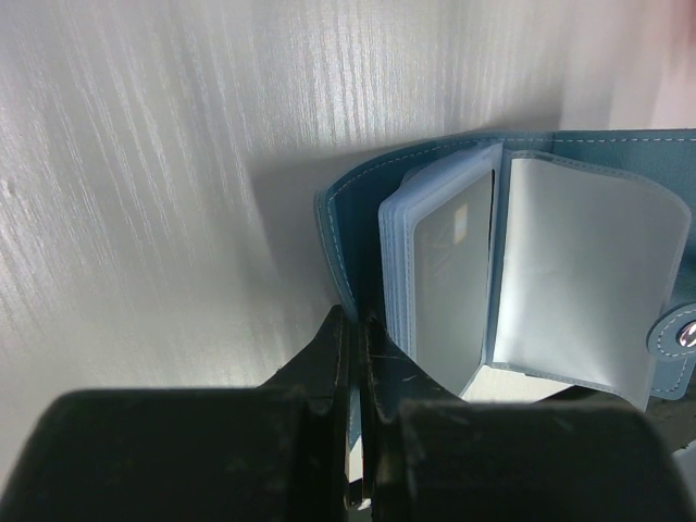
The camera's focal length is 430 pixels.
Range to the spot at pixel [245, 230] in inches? about 5 in
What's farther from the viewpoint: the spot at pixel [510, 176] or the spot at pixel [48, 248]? the spot at pixel [510, 176]
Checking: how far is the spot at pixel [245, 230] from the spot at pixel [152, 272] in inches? about 1 in
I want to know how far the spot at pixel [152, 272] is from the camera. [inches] about 5 in
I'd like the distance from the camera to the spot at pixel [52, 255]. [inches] about 4 in
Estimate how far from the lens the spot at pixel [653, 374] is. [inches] about 5 in
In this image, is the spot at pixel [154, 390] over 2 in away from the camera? nope
